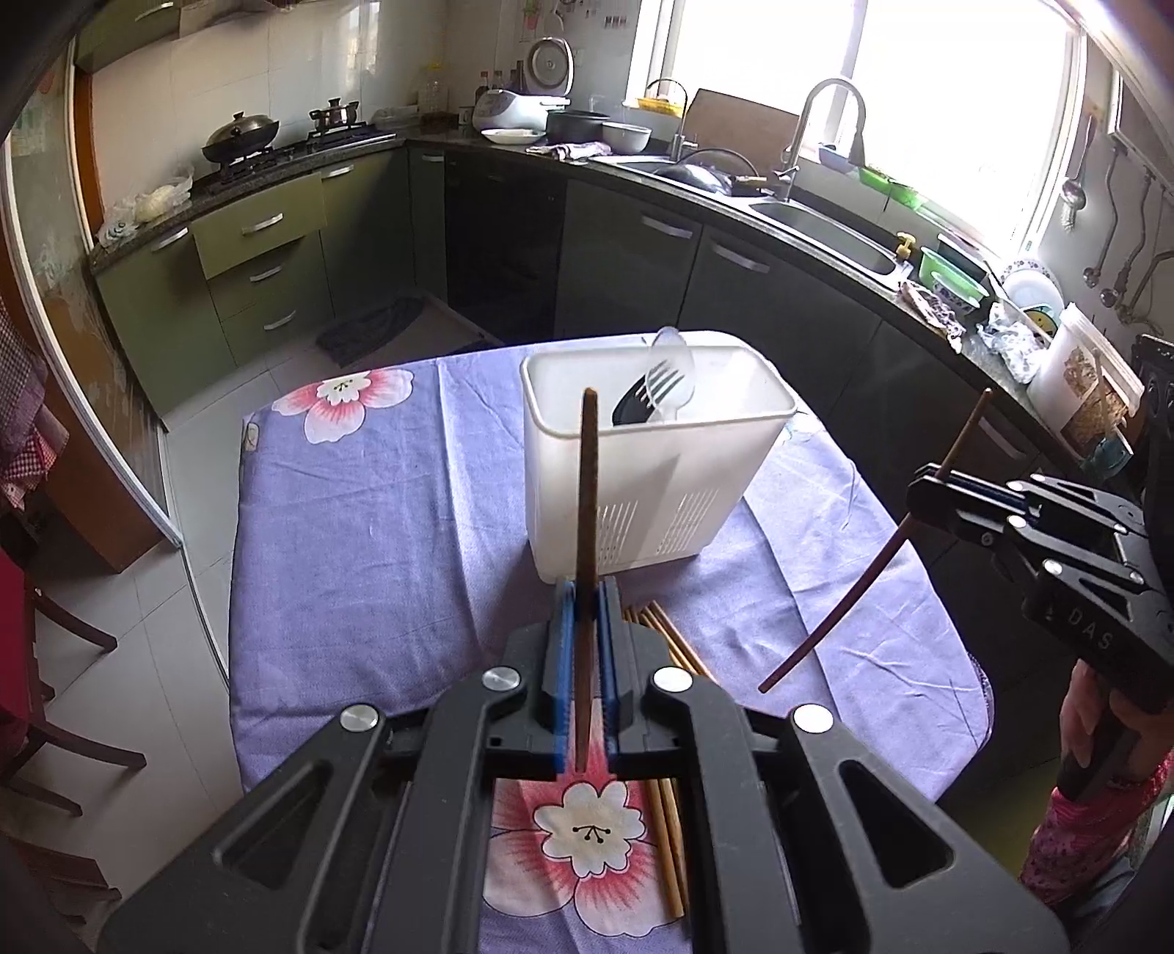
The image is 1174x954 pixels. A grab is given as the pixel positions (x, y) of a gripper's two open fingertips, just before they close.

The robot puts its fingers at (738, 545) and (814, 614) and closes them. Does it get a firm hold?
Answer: No

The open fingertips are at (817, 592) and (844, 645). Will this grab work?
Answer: Yes

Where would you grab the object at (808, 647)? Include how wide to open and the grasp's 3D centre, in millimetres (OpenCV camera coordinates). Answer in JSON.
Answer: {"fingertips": [[797, 641], [864, 620]], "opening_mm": 50, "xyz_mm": [131, 78, 201]}

